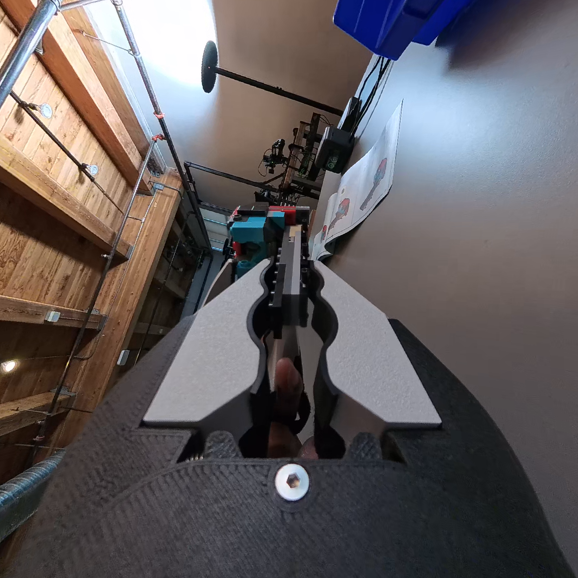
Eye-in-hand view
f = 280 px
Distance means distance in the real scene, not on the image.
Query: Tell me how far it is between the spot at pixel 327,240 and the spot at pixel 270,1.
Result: Looks like 2.968 m.
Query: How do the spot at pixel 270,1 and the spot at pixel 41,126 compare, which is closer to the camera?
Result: The spot at pixel 270,1 is closer to the camera.
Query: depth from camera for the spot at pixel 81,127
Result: It's roughly 3.451 m from the lens.
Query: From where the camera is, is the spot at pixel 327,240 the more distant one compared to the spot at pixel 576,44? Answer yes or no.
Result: Yes.
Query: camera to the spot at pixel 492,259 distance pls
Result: 0.136 m.
